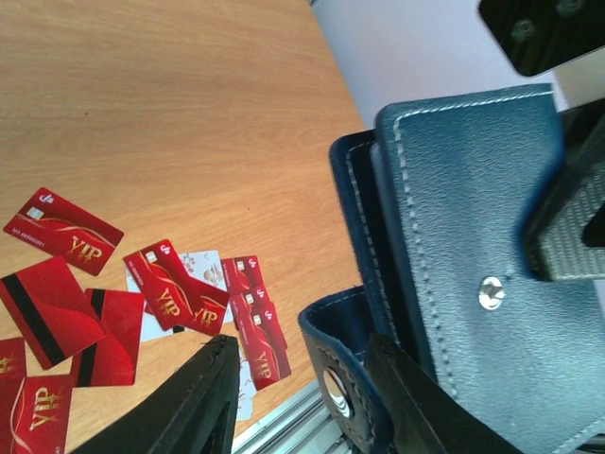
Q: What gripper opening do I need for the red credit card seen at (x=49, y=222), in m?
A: ~0.050 meters
